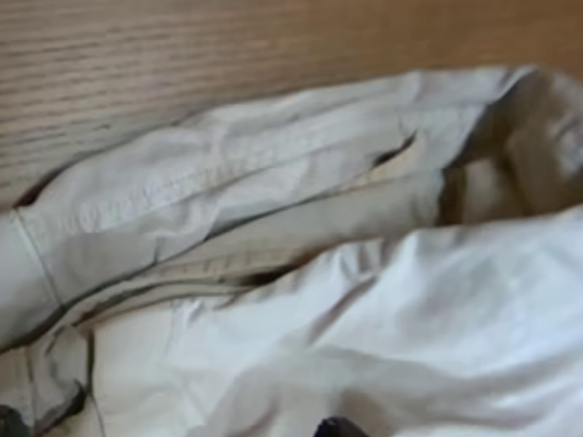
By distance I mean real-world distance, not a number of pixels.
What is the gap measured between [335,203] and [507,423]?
11.4 centimetres

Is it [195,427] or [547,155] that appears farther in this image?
[547,155]

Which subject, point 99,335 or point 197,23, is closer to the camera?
point 99,335

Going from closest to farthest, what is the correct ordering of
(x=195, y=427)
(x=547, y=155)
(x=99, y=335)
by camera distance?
(x=99, y=335) < (x=195, y=427) < (x=547, y=155)

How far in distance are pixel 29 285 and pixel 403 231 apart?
0.157 meters

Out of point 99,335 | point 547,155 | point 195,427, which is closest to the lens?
point 99,335

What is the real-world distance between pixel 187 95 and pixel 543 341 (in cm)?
17.6

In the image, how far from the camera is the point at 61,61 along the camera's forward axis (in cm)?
23.2

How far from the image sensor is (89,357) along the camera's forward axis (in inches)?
8.68

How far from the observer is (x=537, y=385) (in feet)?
0.947

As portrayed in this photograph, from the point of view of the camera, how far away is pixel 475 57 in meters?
0.318

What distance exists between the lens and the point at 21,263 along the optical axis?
8.69 inches

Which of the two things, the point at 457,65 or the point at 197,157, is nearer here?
the point at 197,157

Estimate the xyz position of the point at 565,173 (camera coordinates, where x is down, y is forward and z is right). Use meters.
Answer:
(-0.019, 0.290, 0.110)

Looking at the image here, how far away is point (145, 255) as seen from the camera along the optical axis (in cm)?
24.3

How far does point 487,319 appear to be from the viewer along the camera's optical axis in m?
0.275

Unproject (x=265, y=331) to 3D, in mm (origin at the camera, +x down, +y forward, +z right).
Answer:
(43, 252, -11)

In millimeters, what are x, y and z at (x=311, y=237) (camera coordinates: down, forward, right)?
(8, 271, 7)

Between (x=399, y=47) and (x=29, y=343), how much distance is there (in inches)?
7.90

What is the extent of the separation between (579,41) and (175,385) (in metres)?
0.258

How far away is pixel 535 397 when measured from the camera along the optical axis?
290mm

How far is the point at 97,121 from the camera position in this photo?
0.784 ft
